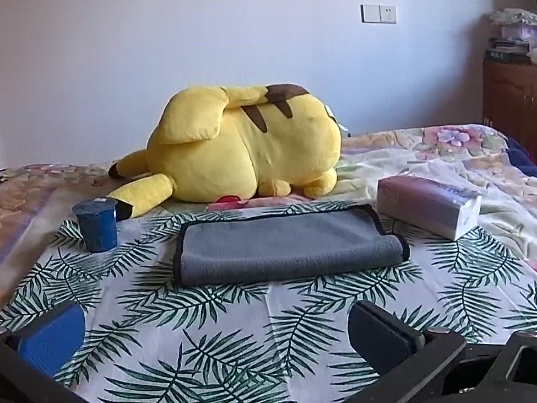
If you reflected this image in a mirror held along its bottom edge, would the reflection show the yellow plush toy to the left or right of the blue cup?
right
Splitting the image down the middle and listing items per half, on which half's list, left or right, does the blue cup not appear?
right
